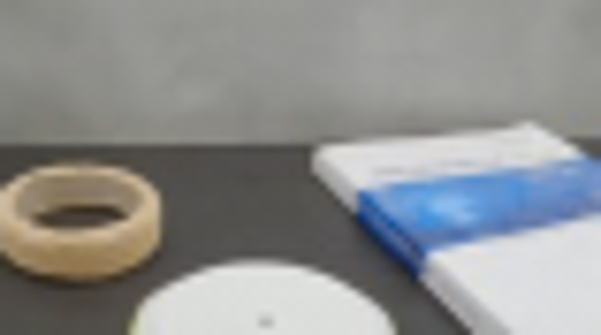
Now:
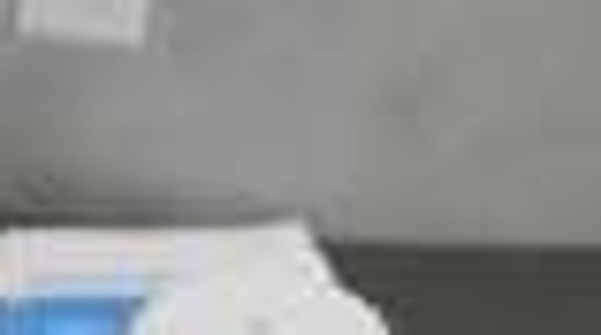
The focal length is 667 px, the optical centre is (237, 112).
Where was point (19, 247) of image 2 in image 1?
[342, 155]
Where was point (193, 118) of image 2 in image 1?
[449, 39]
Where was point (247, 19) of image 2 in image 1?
out of view
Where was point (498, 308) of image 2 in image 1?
out of view
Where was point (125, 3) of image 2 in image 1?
out of view
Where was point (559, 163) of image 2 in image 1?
out of view
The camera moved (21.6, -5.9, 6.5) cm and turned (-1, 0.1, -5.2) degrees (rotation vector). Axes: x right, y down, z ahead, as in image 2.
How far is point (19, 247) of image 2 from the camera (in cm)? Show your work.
Same point in image 1: (342, 155)
Lens distortion: too large to triangulate
Depth by eye ≈ 41.5 cm
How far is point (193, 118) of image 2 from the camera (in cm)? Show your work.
Same point in image 1: (449, 39)
Lens distortion: too large to triangulate
Depth by eye ≈ 47.8 cm
